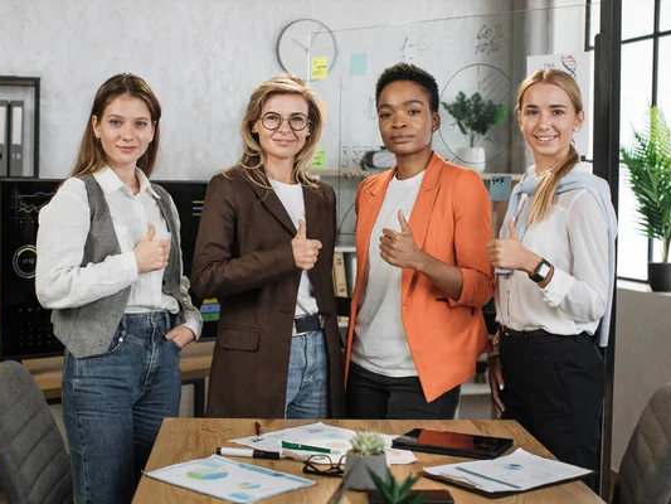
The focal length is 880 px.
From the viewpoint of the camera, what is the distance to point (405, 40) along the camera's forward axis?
150 inches

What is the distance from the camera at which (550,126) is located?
2490 millimetres

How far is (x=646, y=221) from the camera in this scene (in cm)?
431

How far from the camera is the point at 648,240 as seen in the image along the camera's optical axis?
4754mm

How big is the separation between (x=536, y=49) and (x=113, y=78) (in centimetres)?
177

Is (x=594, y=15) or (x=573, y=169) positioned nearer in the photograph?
(x=573, y=169)

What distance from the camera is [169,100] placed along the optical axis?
205 inches

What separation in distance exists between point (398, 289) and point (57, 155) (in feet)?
10.6

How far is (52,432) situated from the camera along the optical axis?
6.68 ft

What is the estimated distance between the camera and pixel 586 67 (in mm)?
3249

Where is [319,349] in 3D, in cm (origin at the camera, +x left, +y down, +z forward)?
(4, 26, 235)

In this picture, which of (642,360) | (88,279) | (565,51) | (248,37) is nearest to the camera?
(88,279)

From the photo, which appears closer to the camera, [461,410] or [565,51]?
[565,51]

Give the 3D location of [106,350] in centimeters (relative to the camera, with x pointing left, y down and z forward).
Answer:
(57, 25, 220)

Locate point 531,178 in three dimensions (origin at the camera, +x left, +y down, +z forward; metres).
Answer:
(-0.57, -0.21, 2.55)

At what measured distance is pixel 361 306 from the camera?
2.46m

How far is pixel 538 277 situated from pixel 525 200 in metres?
0.35

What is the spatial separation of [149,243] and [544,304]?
105 centimetres

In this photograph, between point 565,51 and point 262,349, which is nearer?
point 262,349

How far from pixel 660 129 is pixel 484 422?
2533mm

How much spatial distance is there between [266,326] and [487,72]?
188cm

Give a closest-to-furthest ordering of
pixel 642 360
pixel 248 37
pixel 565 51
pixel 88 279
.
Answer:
pixel 88 279 < pixel 565 51 < pixel 642 360 < pixel 248 37

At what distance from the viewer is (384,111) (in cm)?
248
